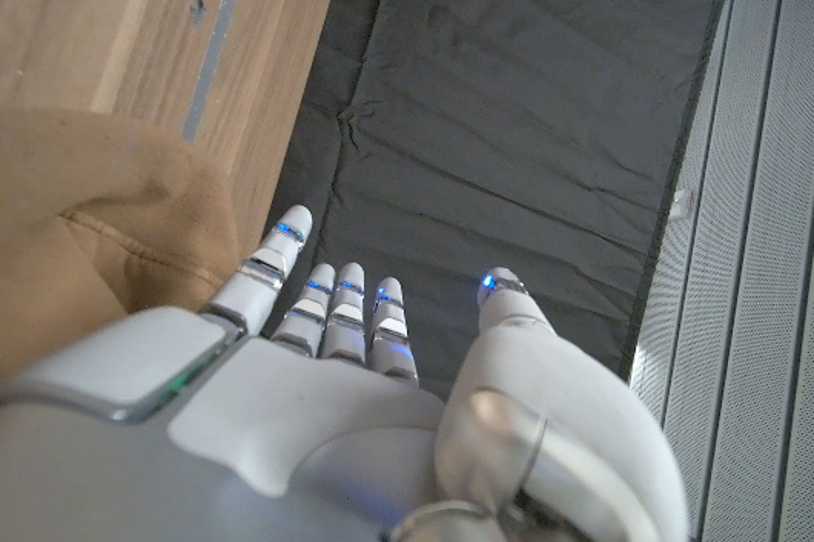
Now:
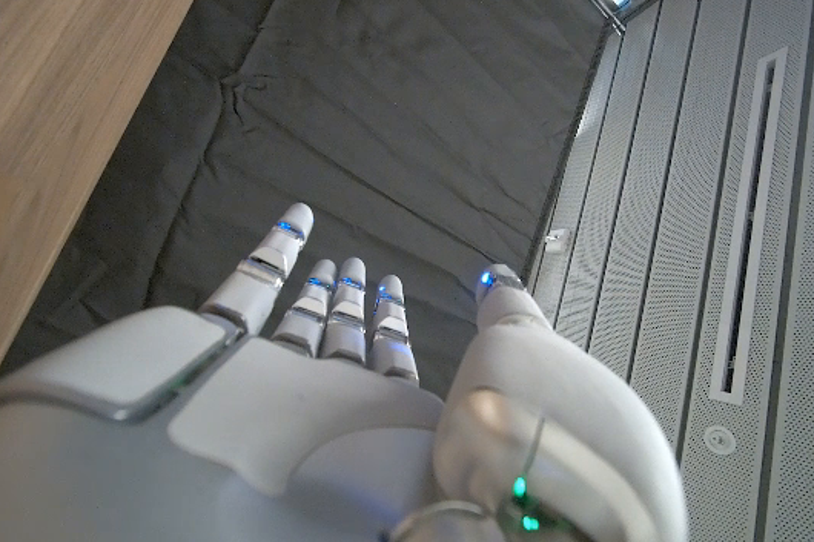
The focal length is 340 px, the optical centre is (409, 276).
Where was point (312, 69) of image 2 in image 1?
[412, 84]
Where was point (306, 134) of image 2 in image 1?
[413, 148]
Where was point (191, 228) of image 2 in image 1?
[328, 254]
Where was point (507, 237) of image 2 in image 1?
[628, 214]
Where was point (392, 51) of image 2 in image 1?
[484, 44]
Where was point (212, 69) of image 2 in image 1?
[330, 108]
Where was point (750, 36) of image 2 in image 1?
out of view
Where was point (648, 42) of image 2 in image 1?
out of view
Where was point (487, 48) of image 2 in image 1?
[584, 11]
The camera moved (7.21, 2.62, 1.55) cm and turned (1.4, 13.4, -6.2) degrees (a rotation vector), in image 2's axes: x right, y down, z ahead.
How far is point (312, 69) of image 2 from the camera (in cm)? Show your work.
Same point in image 1: (412, 84)
Lens distortion: small, but non-square pixels can throw off triangulation
Depth ≈ 65.7 cm
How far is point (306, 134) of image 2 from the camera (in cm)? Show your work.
Same point in image 1: (413, 148)
Lens distortion: small, but non-square pixels can throw off triangulation
Depth ≈ 64.7 cm
